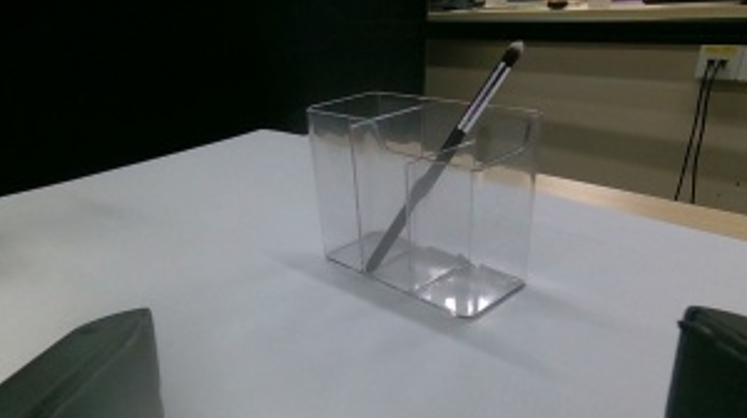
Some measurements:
**Question:** Could a parallel gripper set to 5.7 centimetres close around the box seen at column 451, row 252?
**Answer:** no

**Question:** distance camera the box seen at column 451, row 252
In cm, please. Digits only.
**Answer:** 27.9

